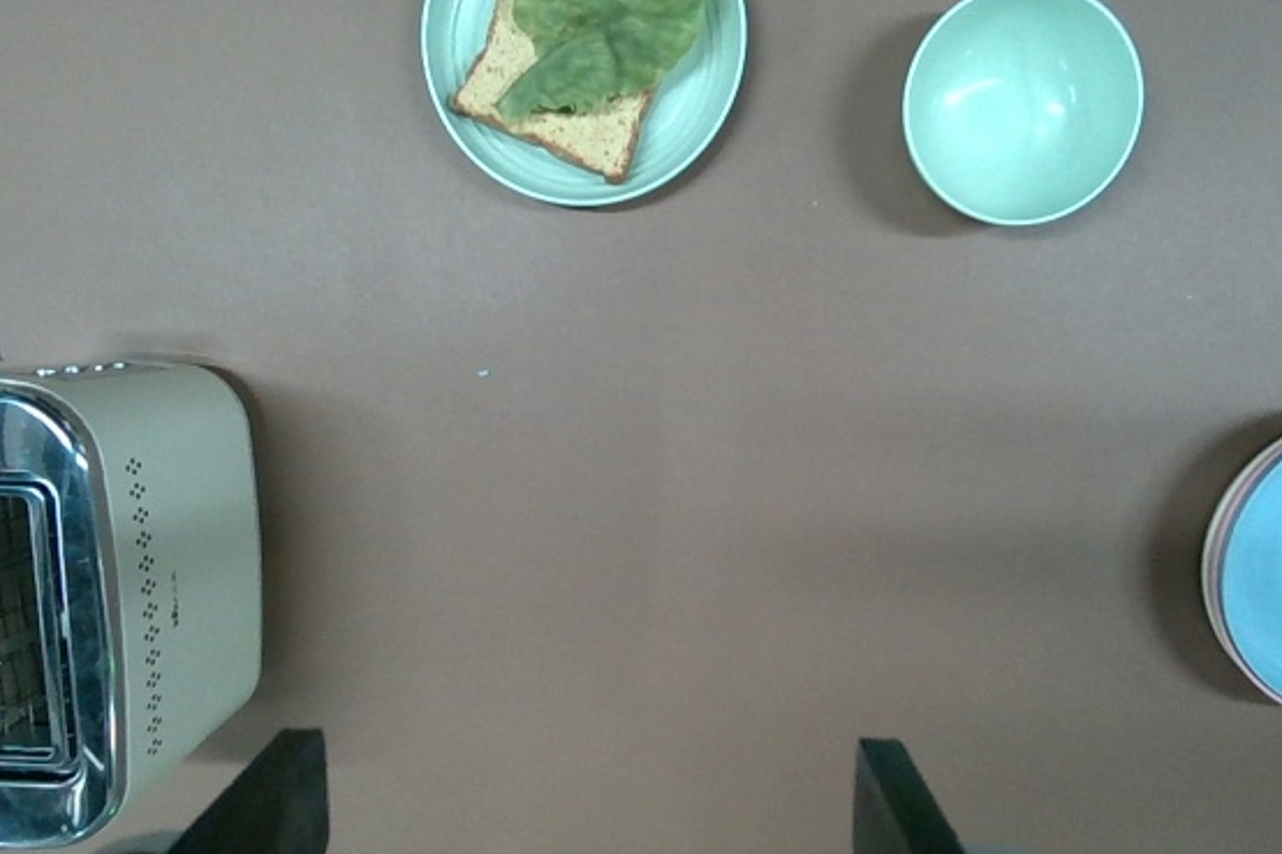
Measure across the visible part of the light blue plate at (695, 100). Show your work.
Actual size ≈ 20.0 cm
Edges: (422, 43), (746, 43)
Size in the image = 746 - 422 = 324 px
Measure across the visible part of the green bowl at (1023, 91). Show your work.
Actual size ≈ 13.4 cm
Edges: (905, 101), (1141, 101)
Size in the image = 1141 - 905 = 236 px
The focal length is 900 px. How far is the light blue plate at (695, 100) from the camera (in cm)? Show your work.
Distance = focal length * actual size / size in the image = 900 * 20.0 / 324 = 55.6 cm
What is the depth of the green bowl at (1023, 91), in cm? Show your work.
Distance = focal length * actual size / size in the image = 900 * 13.4 / 236 = 51.1 cm
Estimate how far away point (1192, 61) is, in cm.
54.9
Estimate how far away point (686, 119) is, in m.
0.562
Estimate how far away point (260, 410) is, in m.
0.614
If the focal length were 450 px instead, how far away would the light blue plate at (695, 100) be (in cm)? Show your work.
Distance = focal length * actual size / size in the image = 450 * 20.0 / 324 = 27.8 cm
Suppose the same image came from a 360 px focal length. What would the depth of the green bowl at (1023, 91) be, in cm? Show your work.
Distance = focal length * actual size / size in the image = 360 * 13.4 / 236 = 20.4 cm
